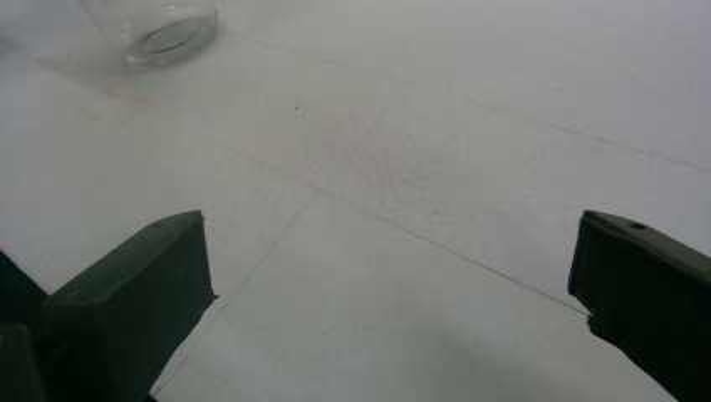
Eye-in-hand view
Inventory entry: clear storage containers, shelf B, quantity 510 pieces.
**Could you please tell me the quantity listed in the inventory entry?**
510 pieces.

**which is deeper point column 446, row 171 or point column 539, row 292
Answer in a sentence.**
Of point column 446, row 171 and point column 539, row 292, the camera is farther from point column 446, row 171.

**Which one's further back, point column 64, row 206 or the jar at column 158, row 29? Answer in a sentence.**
In terms of distance to the camera, between point column 64, row 206 and the jar at column 158, row 29 the larger belongs to the jar at column 158, row 29.

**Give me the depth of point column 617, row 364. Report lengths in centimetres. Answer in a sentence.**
The estimated depth of point column 617, row 364 from the camera is 12.7 centimeters.

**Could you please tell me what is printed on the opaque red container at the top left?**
The container at the top left is actually clear and colourless, not opaque red.

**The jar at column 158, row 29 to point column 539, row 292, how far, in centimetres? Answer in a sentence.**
Measured in 3D, the distance from the jar at column 158, row 29 to point column 539, row 292 is 34.0 centimeters.

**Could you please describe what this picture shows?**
Two dark gripper fingers reach over a pale surface marked with thin lines, with the lower part of a clear, glass-like container visible at the upper left.

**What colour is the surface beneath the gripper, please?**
White or pale grey.

